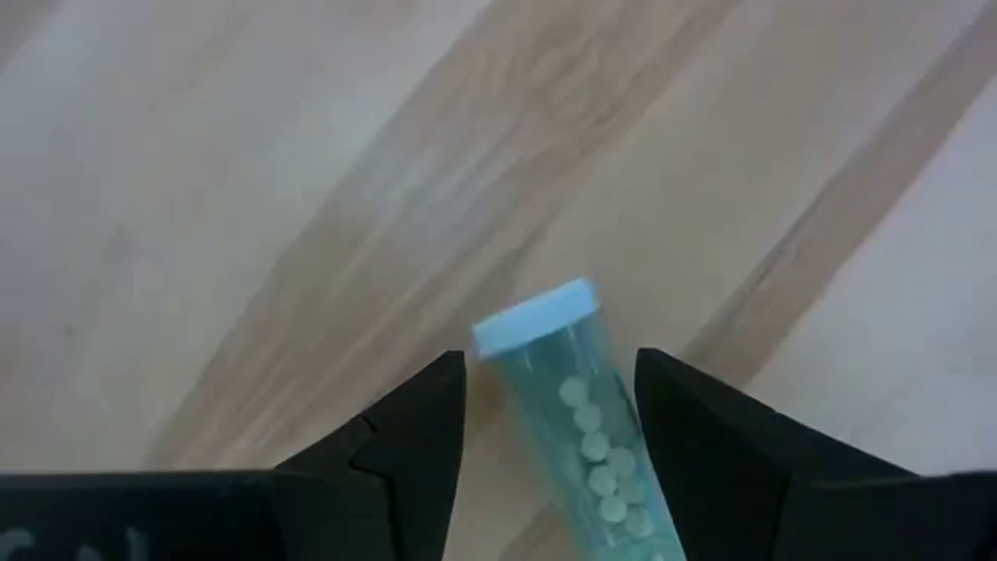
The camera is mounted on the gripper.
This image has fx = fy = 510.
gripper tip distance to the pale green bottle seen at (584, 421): 0.02 meters
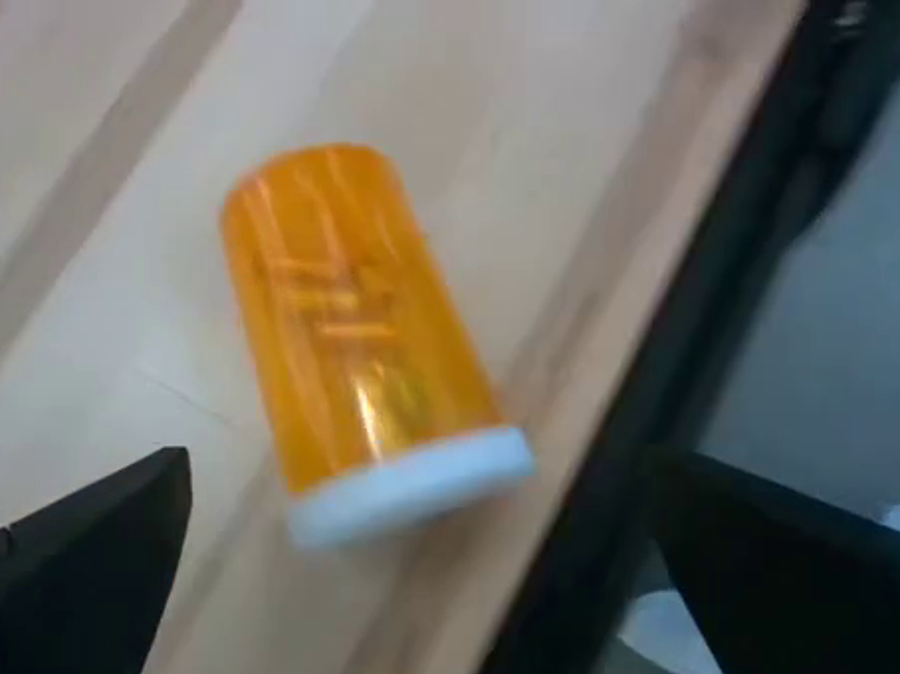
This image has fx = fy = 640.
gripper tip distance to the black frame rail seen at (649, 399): 0.07 meters
